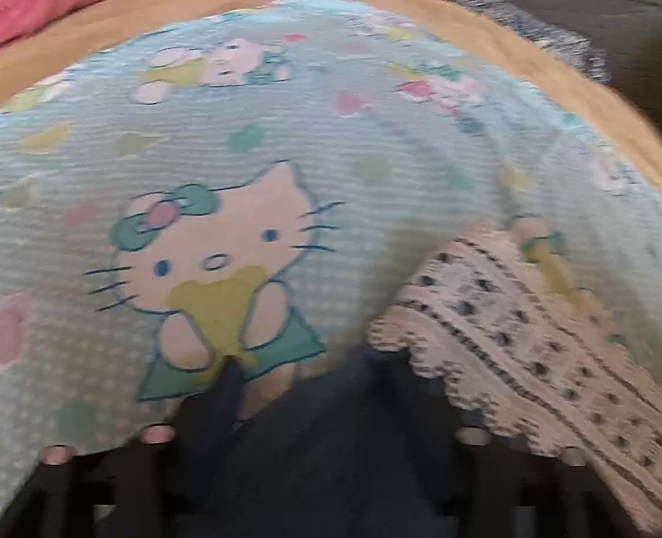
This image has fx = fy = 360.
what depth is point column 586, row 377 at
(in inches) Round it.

4 inches

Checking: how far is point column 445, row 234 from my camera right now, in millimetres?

154 millimetres

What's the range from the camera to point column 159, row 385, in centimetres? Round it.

10 centimetres

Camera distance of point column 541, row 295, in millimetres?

121 millimetres

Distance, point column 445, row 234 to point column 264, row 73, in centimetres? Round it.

16 centimetres

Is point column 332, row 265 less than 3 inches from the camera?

No

